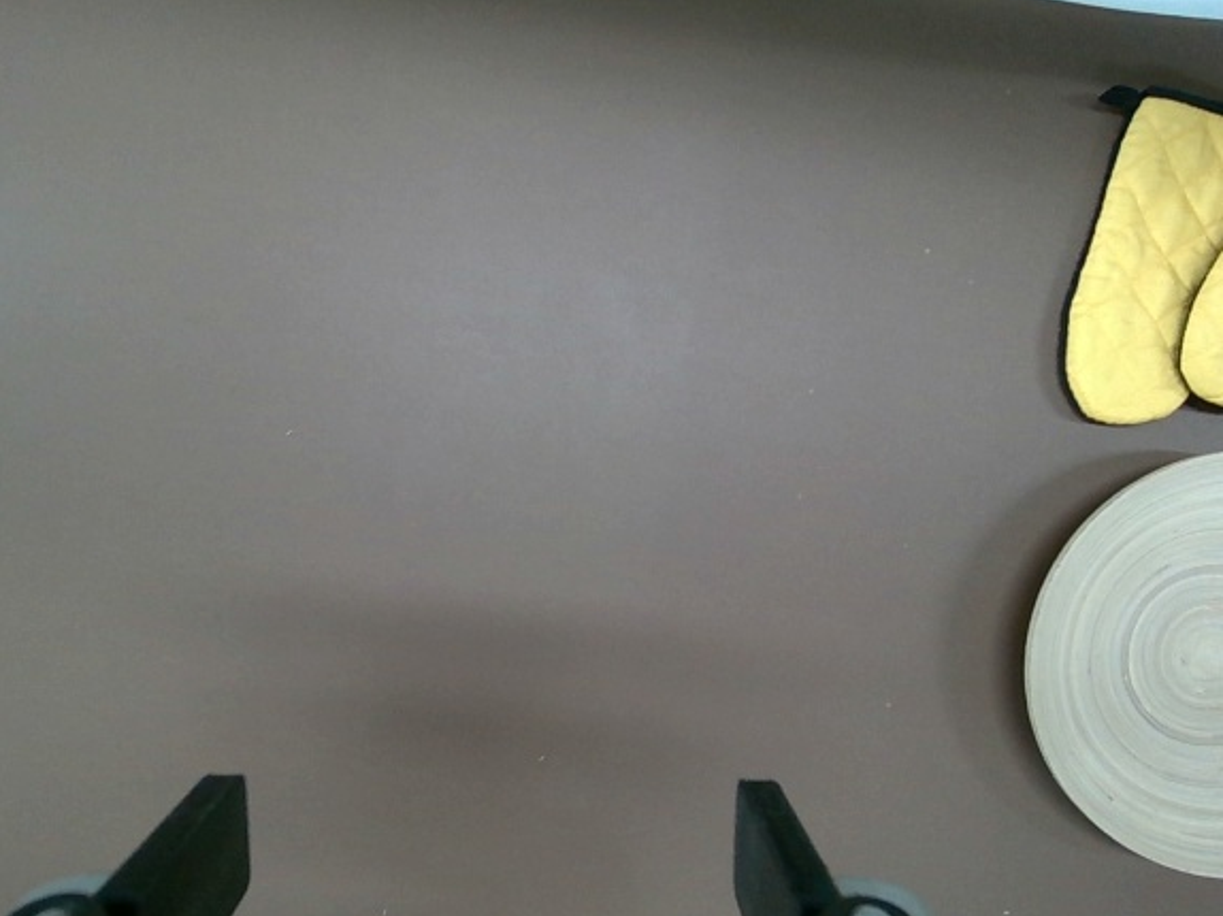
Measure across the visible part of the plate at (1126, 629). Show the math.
Physical size ≈ 25.2 cm
Opposite edges: (1123, 491), (1123, 844)
Size in pixels = 844 - 491 = 353 px
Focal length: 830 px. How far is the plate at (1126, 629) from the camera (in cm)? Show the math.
Distance from the camera = focal length * physical size / size in pixels = 830 * 25.2 / 353 = 59.3 cm
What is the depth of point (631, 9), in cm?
57.2
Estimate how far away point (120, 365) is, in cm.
58.7
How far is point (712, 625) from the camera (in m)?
0.59
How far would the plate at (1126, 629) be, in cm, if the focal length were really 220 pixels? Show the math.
Distance from the camera = focal length * physical size / size in pixels = 220 * 25.2 / 353 = 15.7 cm
